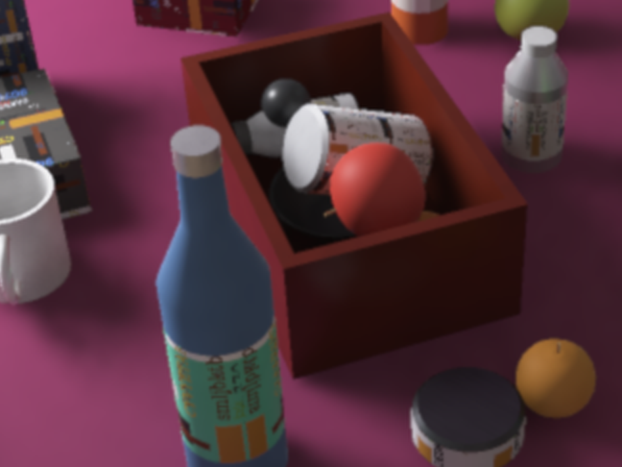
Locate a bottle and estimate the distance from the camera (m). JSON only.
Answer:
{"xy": [534, 104], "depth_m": 1.260}

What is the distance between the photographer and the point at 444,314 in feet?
3.740

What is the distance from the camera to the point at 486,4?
1.534 metres

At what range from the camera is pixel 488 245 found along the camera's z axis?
1107mm

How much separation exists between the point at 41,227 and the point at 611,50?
63.0cm

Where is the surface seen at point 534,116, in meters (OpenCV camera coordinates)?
(0.202, -0.106, 1.268)

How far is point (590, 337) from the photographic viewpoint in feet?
3.761

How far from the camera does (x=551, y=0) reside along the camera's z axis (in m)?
1.428

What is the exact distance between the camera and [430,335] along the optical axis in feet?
3.775

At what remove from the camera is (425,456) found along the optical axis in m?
1.053

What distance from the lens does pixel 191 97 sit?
4.154ft

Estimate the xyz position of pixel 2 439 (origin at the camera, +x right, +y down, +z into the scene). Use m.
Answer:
(-0.236, 0.158, 1.100)
